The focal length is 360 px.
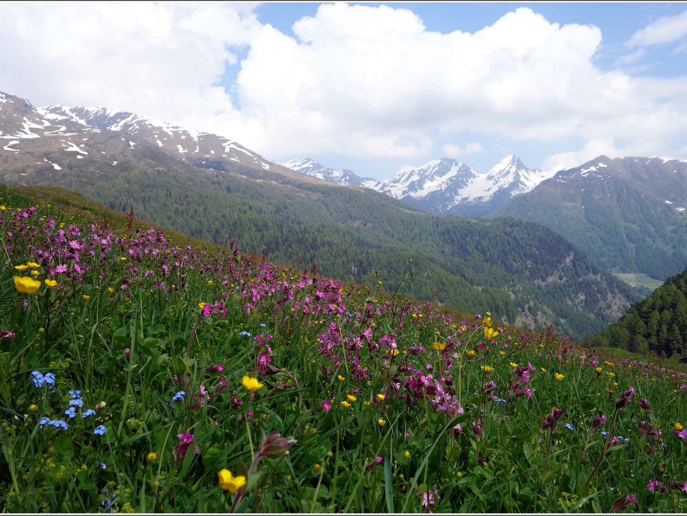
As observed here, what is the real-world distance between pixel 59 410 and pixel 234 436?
4.46ft

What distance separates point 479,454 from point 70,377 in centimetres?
335

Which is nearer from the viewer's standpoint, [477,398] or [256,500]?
[256,500]

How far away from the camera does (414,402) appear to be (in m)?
3.28

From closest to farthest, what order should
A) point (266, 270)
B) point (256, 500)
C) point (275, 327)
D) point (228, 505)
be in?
point (256, 500)
point (228, 505)
point (275, 327)
point (266, 270)

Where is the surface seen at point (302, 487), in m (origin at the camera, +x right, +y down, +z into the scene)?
(-0.27, 1.53, 2.39)

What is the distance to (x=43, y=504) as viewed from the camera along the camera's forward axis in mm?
2080

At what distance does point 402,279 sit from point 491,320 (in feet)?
3.73

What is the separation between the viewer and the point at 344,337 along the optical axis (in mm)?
4031

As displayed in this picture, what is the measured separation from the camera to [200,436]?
256 centimetres

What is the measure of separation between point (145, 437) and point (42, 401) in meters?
0.73

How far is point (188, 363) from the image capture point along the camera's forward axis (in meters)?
2.93

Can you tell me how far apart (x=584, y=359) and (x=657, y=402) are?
217cm

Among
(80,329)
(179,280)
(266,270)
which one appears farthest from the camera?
(266,270)

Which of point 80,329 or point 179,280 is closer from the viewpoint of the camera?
point 80,329

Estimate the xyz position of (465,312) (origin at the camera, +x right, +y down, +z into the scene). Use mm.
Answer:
(8633, 3872, 25001)

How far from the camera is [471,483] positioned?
264cm

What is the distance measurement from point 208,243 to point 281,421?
46.6 ft

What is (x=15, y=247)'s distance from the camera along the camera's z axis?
4340 mm

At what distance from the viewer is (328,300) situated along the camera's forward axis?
174 inches

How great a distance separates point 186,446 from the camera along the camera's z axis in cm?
229

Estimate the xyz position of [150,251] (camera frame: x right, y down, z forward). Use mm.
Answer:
(-3112, -99, 5900)

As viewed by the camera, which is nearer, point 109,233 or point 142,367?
point 142,367
